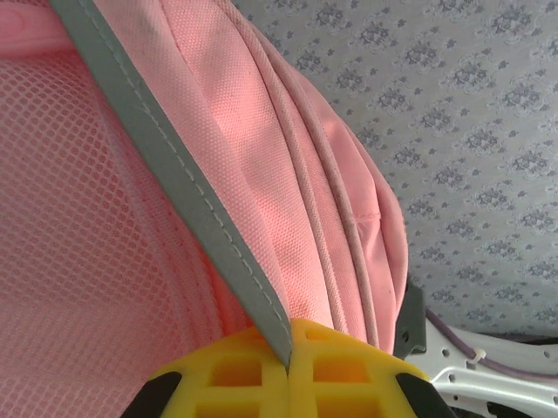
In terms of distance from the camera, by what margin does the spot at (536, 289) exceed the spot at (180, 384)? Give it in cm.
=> 63.4
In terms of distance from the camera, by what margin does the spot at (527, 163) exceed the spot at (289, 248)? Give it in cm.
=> 49.1
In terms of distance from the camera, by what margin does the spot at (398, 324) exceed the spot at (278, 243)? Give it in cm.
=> 8.7
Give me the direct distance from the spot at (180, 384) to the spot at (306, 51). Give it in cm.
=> 67.9
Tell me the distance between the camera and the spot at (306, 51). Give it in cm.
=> 64.9
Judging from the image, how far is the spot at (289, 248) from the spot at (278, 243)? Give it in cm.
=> 0.4
